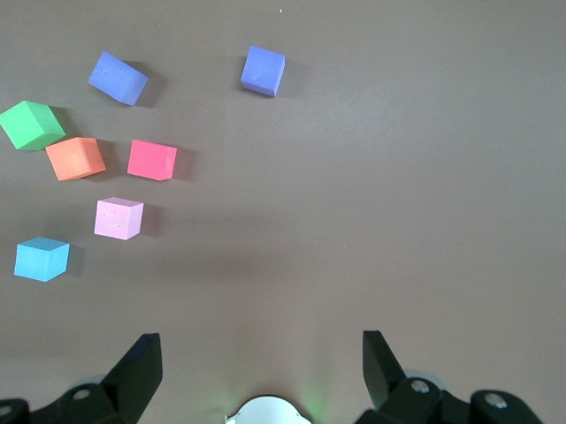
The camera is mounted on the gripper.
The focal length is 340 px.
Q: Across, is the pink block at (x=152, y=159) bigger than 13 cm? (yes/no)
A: no
